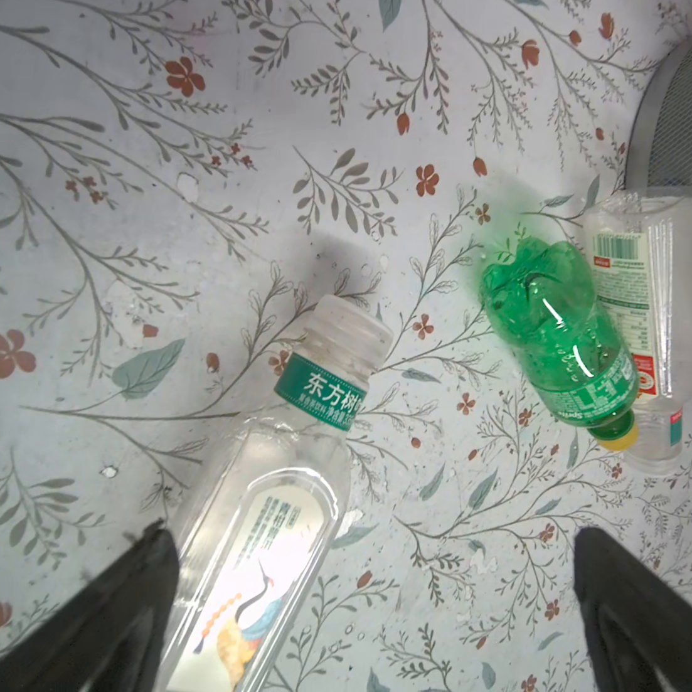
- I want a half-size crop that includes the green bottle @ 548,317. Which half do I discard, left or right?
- left
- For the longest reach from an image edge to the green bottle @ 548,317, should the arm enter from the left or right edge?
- left
